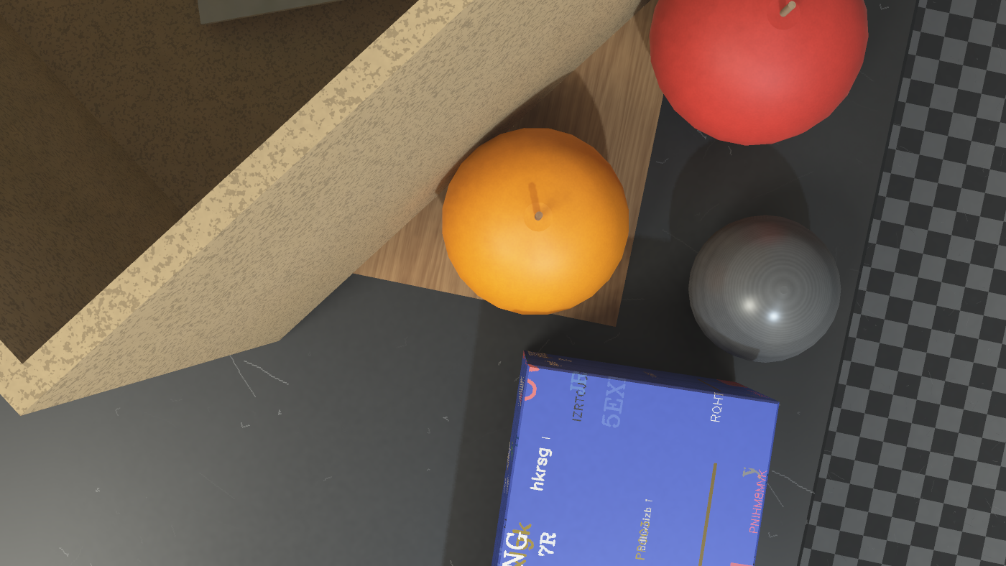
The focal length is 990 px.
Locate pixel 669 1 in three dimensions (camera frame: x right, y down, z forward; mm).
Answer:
(60, -102, 358)

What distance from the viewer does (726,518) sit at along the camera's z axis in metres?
0.35

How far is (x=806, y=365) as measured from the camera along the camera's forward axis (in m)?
0.41

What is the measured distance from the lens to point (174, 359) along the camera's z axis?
0.870 feet

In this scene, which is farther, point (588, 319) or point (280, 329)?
point (588, 319)

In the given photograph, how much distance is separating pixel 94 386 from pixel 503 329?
0.21 m

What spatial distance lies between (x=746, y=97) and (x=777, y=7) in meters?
0.03

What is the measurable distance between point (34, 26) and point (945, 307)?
94.8 centimetres

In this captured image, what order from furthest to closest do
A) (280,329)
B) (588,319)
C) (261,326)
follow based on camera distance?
1. (588,319)
2. (280,329)
3. (261,326)

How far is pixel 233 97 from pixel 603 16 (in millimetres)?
160

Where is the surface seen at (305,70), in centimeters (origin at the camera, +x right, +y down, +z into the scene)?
(-8.1, -8.7, 40.7)

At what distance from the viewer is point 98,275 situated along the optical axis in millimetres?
265

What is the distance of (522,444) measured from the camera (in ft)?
1.14

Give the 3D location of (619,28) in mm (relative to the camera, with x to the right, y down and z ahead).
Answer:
(48, -105, 409)

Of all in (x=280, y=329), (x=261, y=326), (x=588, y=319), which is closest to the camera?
(x=261, y=326)

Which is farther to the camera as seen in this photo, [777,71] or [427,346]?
[427,346]

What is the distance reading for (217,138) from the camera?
407mm

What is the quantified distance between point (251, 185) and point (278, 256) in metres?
0.07

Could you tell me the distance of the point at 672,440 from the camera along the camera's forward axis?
34.6cm

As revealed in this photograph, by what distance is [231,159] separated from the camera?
1.335 feet

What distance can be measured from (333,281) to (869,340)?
0.82m

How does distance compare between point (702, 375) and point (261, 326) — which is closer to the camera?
point (261, 326)

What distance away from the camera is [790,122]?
0.35 meters
